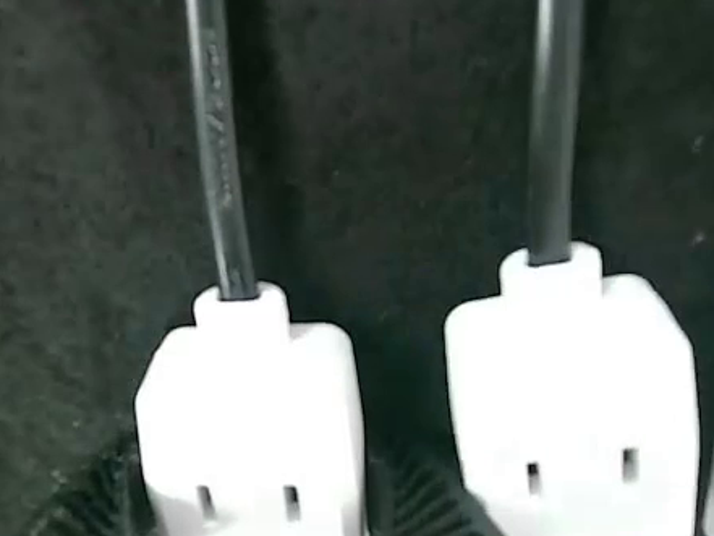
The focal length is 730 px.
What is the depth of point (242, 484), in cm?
10.1
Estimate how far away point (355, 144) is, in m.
0.097
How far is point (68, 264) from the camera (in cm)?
10.1
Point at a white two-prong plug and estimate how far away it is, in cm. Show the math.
Pixel: (570, 368)
Edges: (483, 503), (694, 488)
Apparent size = sqrt((694 - 483)**2 + (503 - 488)**2) = 212 px
Actual size ~ 2.8 cm
Depth = focal length * actual size / apparent size = 730 * 2.8 / 212 = 9.6 cm
